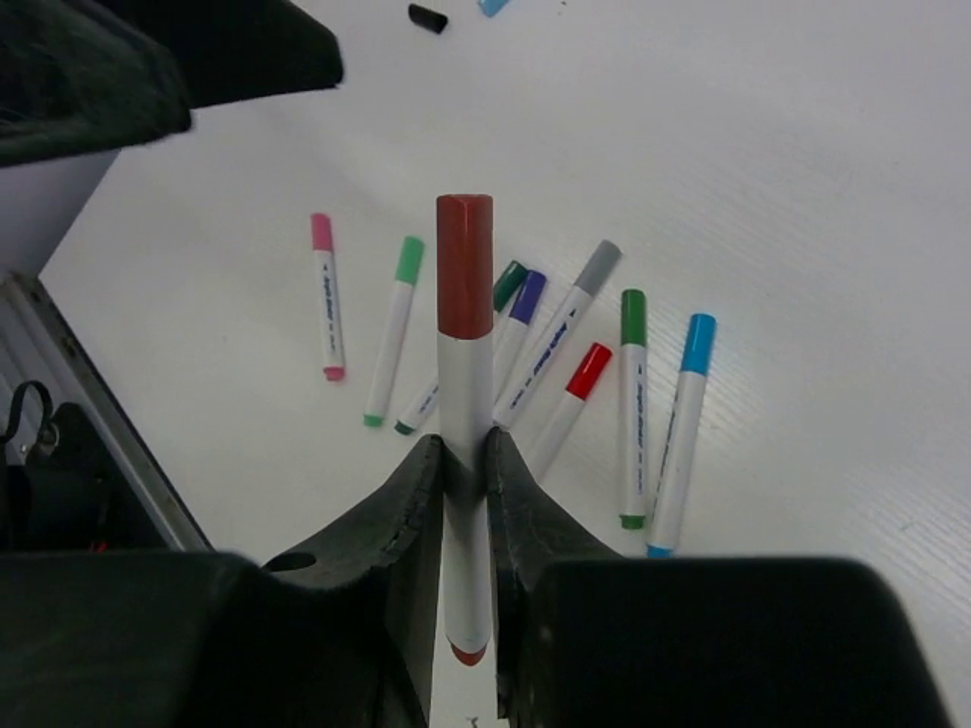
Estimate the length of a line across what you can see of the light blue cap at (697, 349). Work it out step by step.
Physical span ≈ 3.0 cm
Opposite edges: (693, 371), (705, 313)
Span in pixels = √((705 − 693)² + (371 − 313)²) = 59 px
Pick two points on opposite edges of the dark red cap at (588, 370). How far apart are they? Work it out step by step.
Physical span ≈ 3.0 cm
Opposite edges: (574, 395), (604, 346)
Span in pixels = √((604 − 574)² + (395 − 346)²) = 57 px
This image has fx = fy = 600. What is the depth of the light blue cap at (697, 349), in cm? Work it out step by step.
Distance = focal length × physical span / span in pixels = 600 × 3.0 / 59 = 30.5 cm
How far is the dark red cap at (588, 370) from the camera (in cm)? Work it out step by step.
Distance = focal length × physical span / span in pixels = 600 × 3.0 / 57 = 31.6 cm
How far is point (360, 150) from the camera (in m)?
0.42
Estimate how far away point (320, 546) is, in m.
0.08
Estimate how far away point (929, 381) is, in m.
0.26
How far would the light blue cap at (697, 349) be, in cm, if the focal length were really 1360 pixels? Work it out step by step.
Distance = focal length × physical span / span in pixels = 1360 × 3.0 / 59 = 69.2 cm
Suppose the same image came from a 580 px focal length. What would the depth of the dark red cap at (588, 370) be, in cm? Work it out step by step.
Distance = focal length × physical span / span in pixels = 580 × 3.0 / 57 = 30.5 cm
